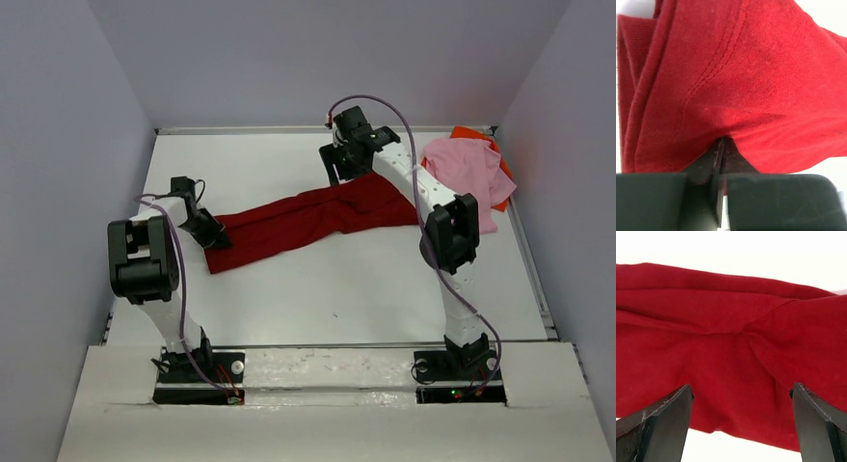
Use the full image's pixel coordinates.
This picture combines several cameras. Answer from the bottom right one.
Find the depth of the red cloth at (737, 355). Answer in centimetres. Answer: 26 cm
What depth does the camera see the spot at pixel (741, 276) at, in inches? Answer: 9 in
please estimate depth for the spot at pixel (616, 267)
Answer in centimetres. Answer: 24 cm
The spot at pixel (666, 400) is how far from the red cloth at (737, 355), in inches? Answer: 6 in
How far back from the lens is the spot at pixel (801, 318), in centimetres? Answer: 23 cm
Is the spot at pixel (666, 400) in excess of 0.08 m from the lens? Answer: Yes
